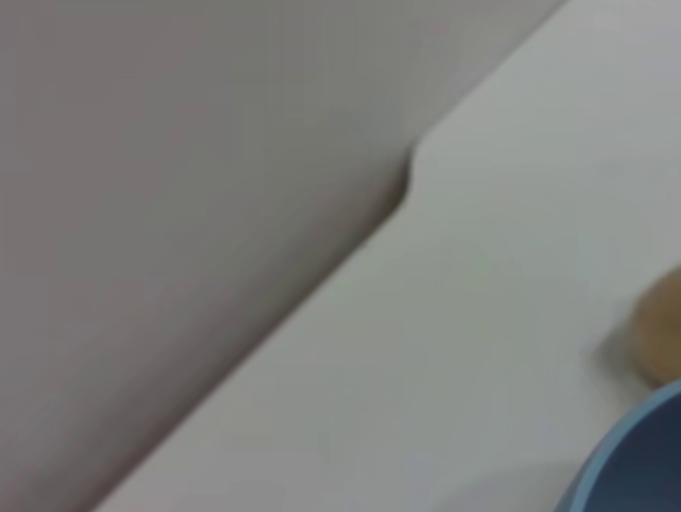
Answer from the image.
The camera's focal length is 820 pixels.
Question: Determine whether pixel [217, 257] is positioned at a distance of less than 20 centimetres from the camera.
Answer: no

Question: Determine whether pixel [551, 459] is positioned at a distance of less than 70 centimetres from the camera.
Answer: yes

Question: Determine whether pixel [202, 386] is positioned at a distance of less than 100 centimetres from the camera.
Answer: yes

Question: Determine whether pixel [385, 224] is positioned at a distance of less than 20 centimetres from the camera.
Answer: no

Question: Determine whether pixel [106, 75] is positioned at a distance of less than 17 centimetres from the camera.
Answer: no

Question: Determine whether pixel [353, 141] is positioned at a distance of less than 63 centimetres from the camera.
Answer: yes

